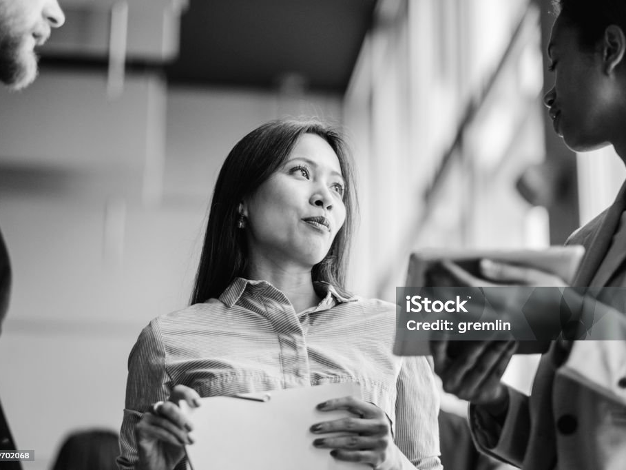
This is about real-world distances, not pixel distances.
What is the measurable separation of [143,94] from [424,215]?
2231 millimetres

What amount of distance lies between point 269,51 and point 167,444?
26.9 feet

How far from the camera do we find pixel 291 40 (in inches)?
380

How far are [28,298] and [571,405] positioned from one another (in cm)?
817

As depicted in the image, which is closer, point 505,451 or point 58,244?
point 505,451

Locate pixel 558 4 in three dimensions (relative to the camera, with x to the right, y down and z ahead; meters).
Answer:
(0.48, -0.45, 2.01)

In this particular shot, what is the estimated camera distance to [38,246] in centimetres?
953

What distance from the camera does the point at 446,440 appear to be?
290 cm

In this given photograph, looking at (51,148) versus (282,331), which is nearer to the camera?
(282,331)

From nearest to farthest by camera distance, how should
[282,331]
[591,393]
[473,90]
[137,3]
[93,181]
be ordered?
[591,393]
[282,331]
[137,3]
[473,90]
[93,181]

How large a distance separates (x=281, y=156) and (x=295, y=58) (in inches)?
311

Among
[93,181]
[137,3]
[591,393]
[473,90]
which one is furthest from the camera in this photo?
[93,181]

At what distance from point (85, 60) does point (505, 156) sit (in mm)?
3027

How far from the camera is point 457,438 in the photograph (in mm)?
2911

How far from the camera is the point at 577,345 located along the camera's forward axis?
158cm

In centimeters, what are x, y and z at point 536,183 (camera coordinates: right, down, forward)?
(101, -23, 462)

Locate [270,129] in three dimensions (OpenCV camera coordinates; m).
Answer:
(-0.09, -0.24, 2.30)

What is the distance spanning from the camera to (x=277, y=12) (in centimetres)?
907

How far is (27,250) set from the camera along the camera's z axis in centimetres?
955

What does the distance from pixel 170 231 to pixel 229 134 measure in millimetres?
1109

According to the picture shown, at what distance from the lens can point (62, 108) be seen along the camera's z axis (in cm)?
718

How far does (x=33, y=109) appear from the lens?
7.10m

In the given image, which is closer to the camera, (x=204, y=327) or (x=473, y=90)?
(x=204, y=327)
